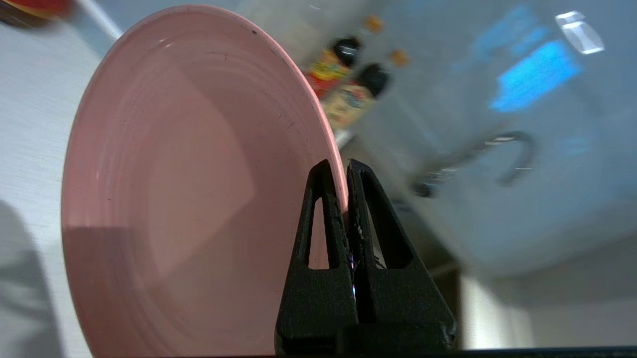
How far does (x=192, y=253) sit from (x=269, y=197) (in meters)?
0.067

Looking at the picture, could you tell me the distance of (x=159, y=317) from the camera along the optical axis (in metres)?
0.198

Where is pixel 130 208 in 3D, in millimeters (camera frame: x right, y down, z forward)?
(-122, 16, 213)

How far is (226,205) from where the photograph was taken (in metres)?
0.186

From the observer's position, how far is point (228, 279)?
7.26 inches

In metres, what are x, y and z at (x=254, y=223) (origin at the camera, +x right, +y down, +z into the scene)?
(-0.034, 0.022, 0.177)

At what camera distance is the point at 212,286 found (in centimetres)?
18.9

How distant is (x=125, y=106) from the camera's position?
20.8 cm

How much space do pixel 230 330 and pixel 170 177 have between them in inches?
3.94

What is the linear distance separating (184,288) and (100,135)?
0.377 ft

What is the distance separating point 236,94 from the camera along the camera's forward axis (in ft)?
0.557

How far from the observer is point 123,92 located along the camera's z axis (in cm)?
20.3

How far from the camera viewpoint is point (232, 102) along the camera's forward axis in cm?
17.4

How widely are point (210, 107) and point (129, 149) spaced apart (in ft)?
0.243

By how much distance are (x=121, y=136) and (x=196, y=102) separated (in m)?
0.067

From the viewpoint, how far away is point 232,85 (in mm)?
169

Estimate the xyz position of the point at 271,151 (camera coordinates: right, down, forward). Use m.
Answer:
(-0.023, -0.016, 0.163)

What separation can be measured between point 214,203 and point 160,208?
0.044 metres
